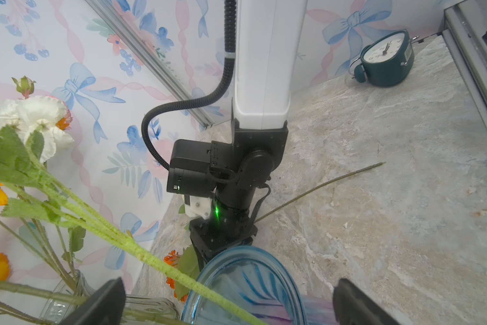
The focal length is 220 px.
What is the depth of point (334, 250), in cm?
33.3
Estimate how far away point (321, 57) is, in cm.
58.7
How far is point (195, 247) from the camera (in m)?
0.342
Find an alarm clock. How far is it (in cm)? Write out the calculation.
Location: (388, 56)
Edges: (374, 42), (396, 84)
Apparent span = √((396 - 374)² + (84 - 42)²) = 47 px
Physical span ≈ 9.5 cm
Depth = focal length · physical span / apparent span = 220 · 9.5 / 47 = 44.5 cm
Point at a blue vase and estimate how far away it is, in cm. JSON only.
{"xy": [244, 273], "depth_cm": 17.8}
